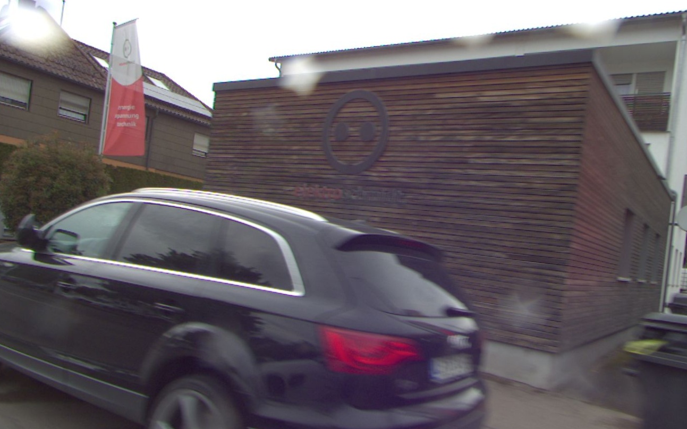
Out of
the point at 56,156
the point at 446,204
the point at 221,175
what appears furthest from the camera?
the point at 56,156

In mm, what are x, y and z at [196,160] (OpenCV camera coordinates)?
(-7492, -2679, 28520)

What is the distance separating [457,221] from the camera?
6.75 meters

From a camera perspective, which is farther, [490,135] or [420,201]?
[420,201]

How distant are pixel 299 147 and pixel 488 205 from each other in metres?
3.44

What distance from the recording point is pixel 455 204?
22.5 ft

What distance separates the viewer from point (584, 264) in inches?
253

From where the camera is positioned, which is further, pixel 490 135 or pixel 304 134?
pixel 304 134

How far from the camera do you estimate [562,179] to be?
19.7 ft

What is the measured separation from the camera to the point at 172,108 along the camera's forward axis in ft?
91.0

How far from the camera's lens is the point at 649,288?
38.7 feet

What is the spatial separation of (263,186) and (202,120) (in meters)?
21.1

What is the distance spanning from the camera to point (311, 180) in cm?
844

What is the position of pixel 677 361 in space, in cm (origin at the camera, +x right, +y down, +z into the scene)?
(165, 70, 238)

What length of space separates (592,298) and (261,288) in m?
5.67

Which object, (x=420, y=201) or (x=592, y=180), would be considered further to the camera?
(x=420, y=201)

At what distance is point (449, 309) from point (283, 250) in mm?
1029

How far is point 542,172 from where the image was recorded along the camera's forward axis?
6.17m

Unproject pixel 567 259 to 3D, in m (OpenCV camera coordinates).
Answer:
(2.61, 0.51, 5.86)

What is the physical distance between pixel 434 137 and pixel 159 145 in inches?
876

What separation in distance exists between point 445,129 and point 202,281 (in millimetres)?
4742

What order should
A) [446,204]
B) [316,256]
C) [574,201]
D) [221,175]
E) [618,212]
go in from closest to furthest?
[316,256] < [574,201] < [446,204] < [618,212] < [221,175]

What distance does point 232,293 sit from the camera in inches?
113
